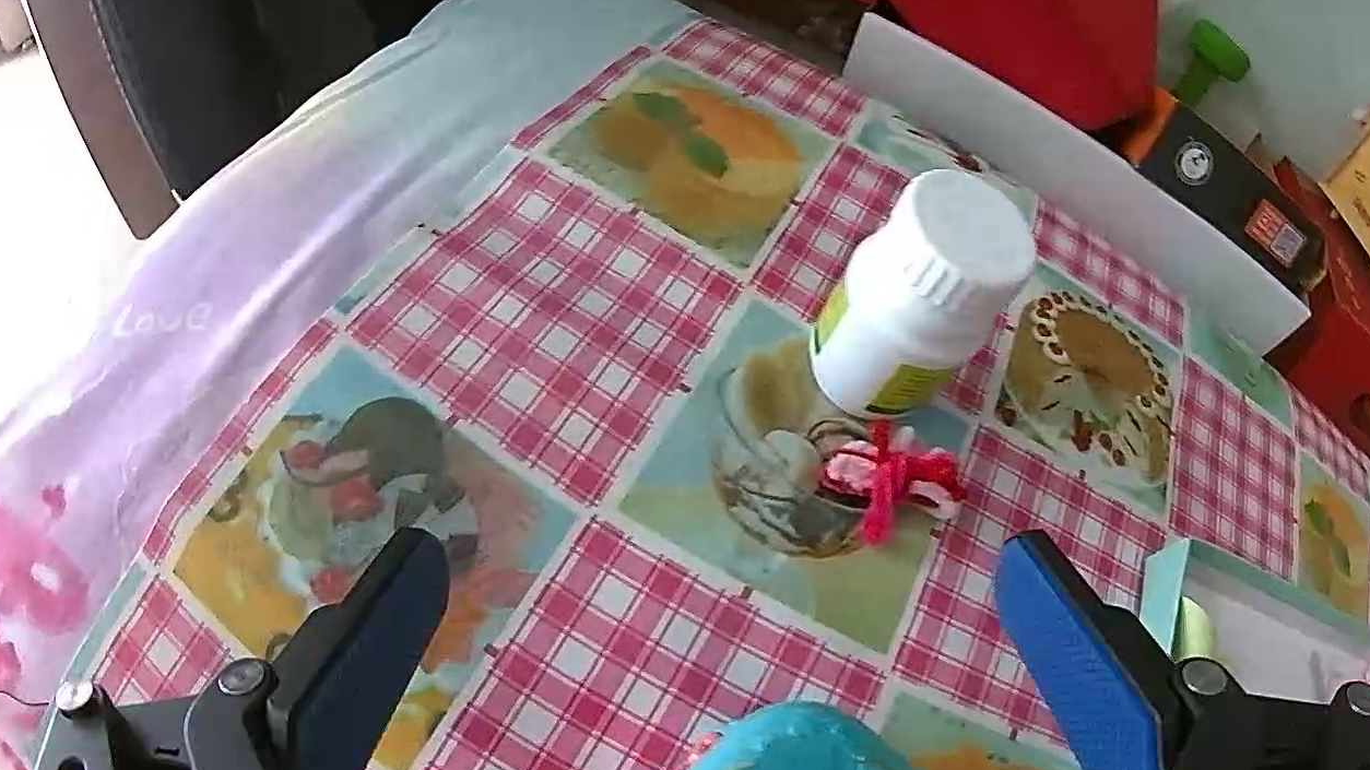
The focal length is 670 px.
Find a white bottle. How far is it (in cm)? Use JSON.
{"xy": [917, 298], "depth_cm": 20.9}
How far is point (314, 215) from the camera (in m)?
0.26
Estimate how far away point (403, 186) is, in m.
0.28
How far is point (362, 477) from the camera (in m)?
0.21
